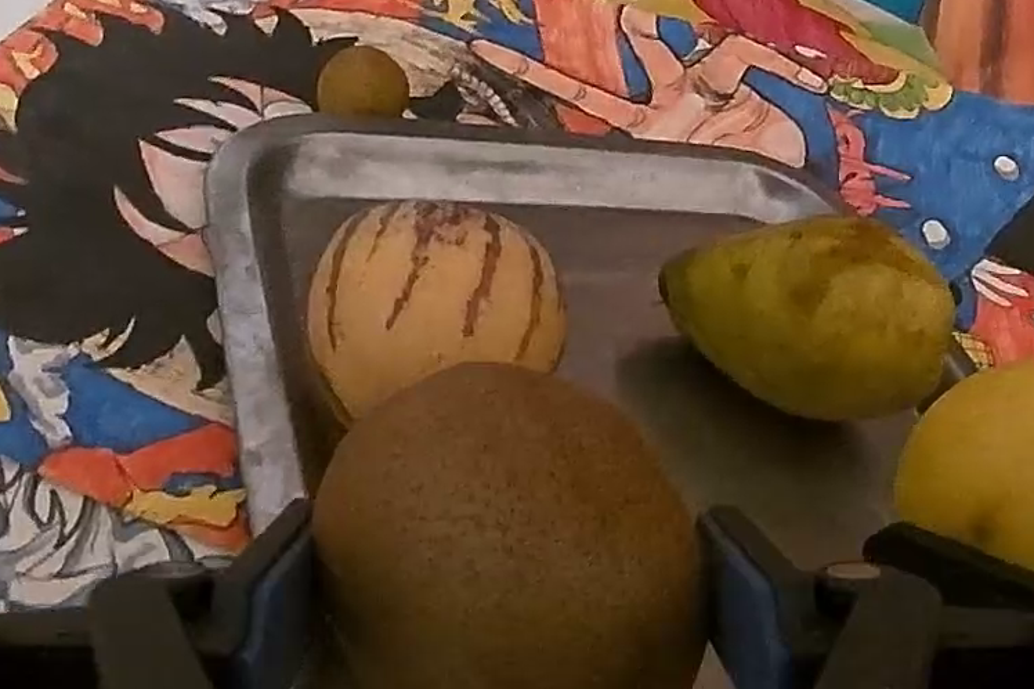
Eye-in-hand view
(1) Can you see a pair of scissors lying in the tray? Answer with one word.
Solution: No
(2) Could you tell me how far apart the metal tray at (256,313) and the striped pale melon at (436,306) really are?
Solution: I'd say 49 mm.
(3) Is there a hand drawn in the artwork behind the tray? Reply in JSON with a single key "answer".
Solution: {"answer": "yes"}
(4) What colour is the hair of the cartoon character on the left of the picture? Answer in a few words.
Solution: Black
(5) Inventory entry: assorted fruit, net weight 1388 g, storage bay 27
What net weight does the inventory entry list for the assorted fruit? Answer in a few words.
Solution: 1388 g
